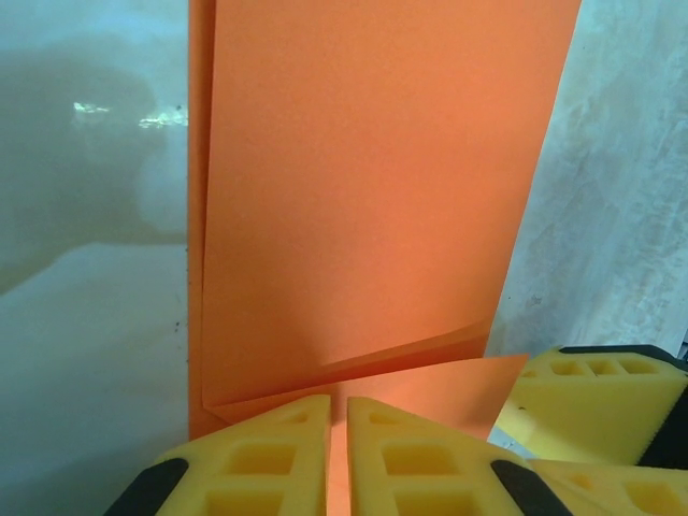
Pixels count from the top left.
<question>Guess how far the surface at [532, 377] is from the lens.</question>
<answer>~13.6 cm</answer>
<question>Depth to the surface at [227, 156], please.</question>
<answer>~6.5 cm</answer>
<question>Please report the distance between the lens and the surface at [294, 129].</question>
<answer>~7.0 cm</answer>
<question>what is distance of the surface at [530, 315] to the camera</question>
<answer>~16.5 cm</answer>
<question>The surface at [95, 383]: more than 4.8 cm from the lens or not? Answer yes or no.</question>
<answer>Yes</answer>
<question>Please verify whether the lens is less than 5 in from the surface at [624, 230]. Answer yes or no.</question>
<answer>No</answer>
